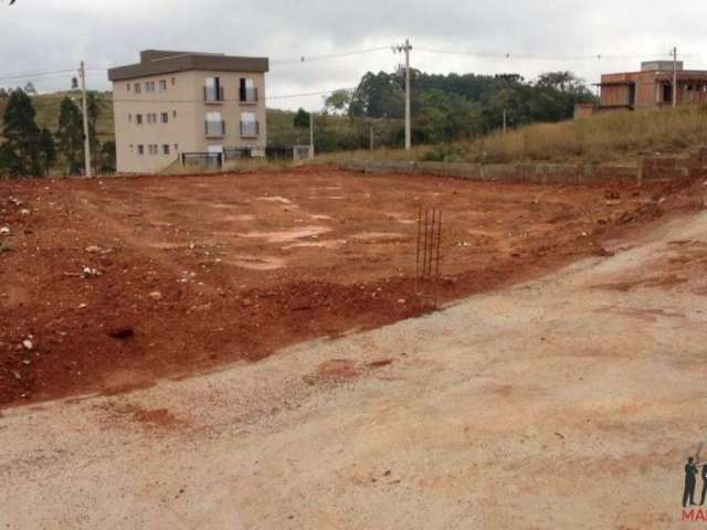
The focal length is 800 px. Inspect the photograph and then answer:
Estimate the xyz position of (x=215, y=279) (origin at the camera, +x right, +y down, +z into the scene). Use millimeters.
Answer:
(-1385, 150, 8047)

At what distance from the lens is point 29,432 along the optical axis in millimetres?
4812

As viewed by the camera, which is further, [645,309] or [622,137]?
[622,137]

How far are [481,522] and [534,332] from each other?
3.00 m

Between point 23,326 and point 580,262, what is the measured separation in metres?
5.69

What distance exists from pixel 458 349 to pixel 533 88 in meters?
47.6

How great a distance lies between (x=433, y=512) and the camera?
3672 millimetres

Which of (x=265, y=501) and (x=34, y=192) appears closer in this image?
(x=265, y=501)

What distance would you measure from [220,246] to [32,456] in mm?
5792

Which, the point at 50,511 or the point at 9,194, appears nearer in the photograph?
the point at 50,511

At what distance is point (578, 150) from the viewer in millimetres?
18172

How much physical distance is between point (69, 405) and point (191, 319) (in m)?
1.66

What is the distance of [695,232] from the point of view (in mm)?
9492

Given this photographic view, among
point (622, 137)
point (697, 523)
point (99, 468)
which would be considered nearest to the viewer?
point (697, 523)

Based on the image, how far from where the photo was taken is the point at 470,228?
39.3ft

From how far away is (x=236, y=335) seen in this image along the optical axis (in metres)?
6.45

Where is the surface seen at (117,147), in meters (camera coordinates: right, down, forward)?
(-16.91, -8.44, 57.28)

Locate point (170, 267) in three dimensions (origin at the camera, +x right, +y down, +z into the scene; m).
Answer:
(-1.92, 0.03, 8.41)

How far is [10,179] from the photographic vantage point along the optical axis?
59.2ft

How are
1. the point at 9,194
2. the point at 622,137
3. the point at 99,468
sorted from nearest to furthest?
1. the point at 99,468
2. the point at 9,194
3. the point at 622,137

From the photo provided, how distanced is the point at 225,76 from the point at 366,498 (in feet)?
169

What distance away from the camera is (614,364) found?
542 cm

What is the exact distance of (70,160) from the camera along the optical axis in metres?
54.9
